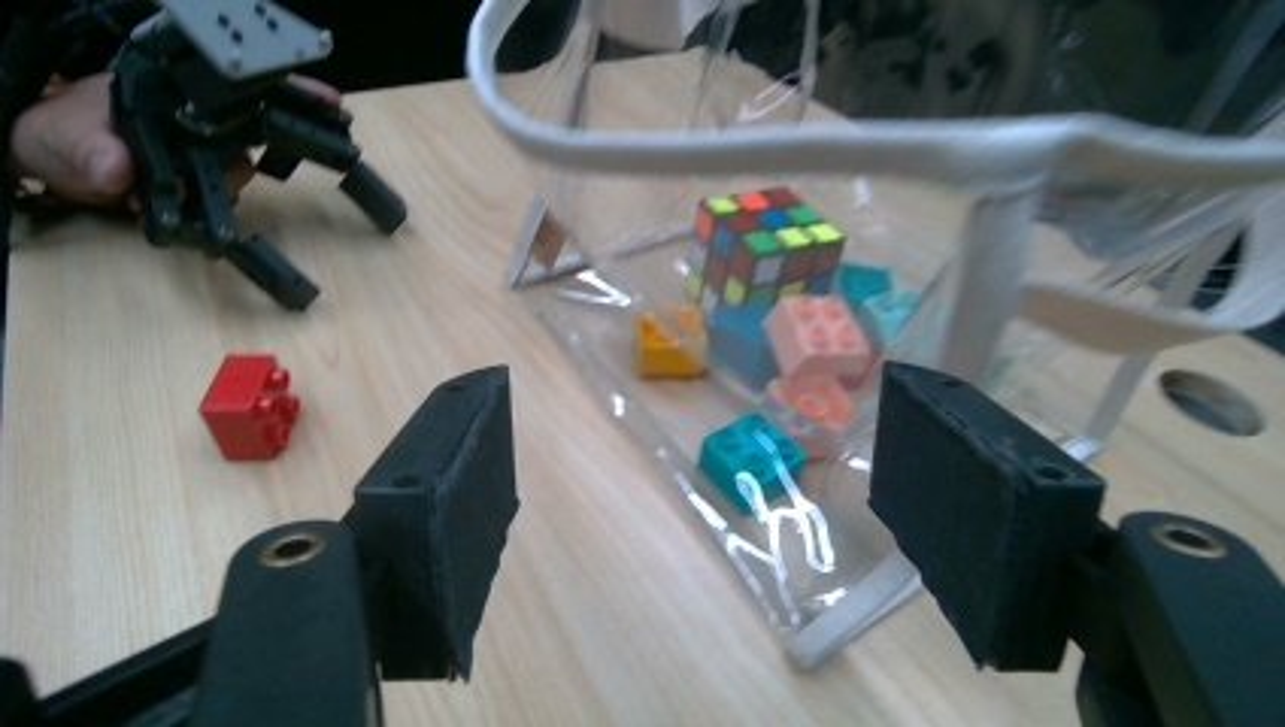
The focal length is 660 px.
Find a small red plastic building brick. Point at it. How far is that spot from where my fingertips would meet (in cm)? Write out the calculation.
Where the fingertips would meet: at (693, 402), depth ~ 11.2 cm
Small red plastic building brick: at (246, 404), depth ~ 25.1 cm
Ahead = object depth - fingertip depth = 25.1 - 11.2 = 13.9 cm
Right of the fingertips ~ -15.9 cm
Down from the fingertips ~ 0.9 cm
Distance = sqrt(ahead**2 + right**2 + down**2) = sqrt(13.9**2 + (-15.9)**2 + 0.9**2) = 21.1 cm
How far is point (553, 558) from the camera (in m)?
0.250
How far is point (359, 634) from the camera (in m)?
0.054
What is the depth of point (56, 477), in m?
0.256
